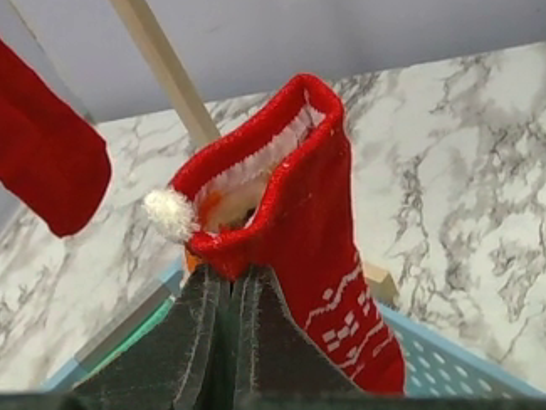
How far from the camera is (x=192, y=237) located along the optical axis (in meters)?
0.13

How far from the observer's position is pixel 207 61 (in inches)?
33.06

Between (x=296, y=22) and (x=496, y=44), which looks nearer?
(x=496, y=44)

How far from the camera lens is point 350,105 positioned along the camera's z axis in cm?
70.1

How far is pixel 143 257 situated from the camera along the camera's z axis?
653 millimetres

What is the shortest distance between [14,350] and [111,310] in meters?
0.11

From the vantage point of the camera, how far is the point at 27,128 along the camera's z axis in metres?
0.31

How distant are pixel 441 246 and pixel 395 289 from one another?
53 millimetres

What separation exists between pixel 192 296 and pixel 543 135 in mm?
504

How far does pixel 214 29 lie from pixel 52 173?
515 mm

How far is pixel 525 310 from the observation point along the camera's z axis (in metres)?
0.44

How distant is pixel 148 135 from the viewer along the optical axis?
32.96 inches

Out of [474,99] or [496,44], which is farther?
[496,44]

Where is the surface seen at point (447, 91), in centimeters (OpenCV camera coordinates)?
(17.3, -11.2, 65.1)

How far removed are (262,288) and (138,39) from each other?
37.8cm

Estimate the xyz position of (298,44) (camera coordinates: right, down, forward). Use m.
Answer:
(0.030, -0.191, 0.785)

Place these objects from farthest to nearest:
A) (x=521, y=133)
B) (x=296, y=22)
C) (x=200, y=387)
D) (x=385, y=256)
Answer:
(x=296, y=22) → (x=521, y=133) → (x=385, y=256) → (x=200, y=387)

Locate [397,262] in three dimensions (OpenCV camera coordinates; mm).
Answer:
(97, 45, 517)

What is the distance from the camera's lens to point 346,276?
19.9cm

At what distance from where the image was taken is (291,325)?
0.343 ft

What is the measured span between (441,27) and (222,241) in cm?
64.9

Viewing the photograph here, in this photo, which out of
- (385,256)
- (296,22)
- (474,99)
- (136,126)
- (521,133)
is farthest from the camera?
(136,126)
